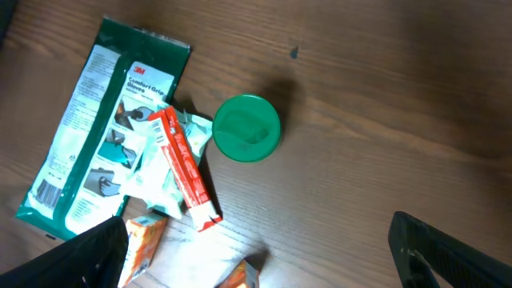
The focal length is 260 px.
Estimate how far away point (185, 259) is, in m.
0.332
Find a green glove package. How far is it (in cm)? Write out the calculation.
Pixel: (132, 71)
Opposite edges: (58, 237), (150, 32)
Span in pixels = √((150 − 58)² + (237 − 32)²) = 225 px
True span ≈ 30.0 cm
Distance = focal length × true span / span in pixels = 260 × 30.0 / 225 = 34.7 cm
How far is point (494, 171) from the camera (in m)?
0.290
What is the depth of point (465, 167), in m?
0.295
